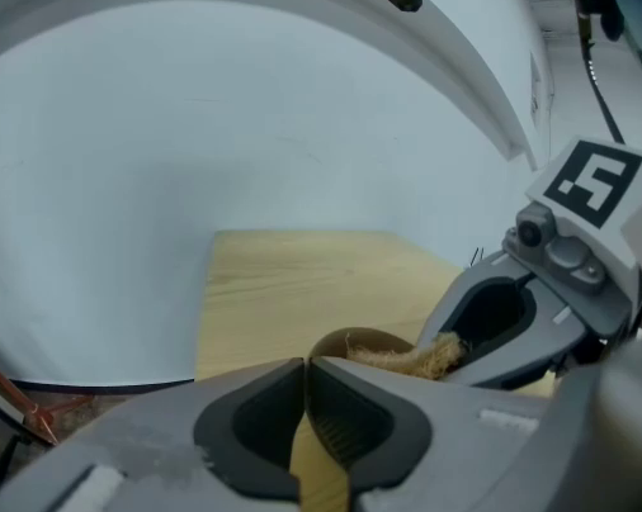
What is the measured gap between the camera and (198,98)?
0.940 feet

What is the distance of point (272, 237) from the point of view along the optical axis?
45.6 cm

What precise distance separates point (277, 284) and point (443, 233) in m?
0.926

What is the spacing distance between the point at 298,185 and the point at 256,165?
121 millimetres

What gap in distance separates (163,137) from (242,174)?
0.661ft

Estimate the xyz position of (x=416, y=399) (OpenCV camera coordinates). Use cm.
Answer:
(3.2, 4.6, 5.1)

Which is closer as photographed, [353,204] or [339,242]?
[339,242]

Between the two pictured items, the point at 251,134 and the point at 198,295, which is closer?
the point at 251,134

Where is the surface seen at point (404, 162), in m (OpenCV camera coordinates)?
(0.289, -0.317, 0.602)

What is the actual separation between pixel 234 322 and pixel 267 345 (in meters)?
0.051

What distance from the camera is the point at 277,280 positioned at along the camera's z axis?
0.301 metres

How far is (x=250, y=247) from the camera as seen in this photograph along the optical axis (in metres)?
0.388

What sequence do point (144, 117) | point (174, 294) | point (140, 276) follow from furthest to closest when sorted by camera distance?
point (174, 294) → point (140, 276) → point (144, 117)

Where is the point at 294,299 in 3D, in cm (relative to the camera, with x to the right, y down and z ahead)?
(-3.7, 6.3, 26.8)

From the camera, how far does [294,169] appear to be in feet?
1.512

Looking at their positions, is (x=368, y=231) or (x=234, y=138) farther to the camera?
(x=368, y=231)

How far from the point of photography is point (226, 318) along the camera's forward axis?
0.206 meters

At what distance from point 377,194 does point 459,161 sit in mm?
511

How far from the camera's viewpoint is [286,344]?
19.7cm

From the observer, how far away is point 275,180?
0.454 m

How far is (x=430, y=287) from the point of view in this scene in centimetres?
38.0

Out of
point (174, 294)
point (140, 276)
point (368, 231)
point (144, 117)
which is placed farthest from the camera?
point (368, 231)

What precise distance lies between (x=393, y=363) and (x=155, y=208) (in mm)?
527
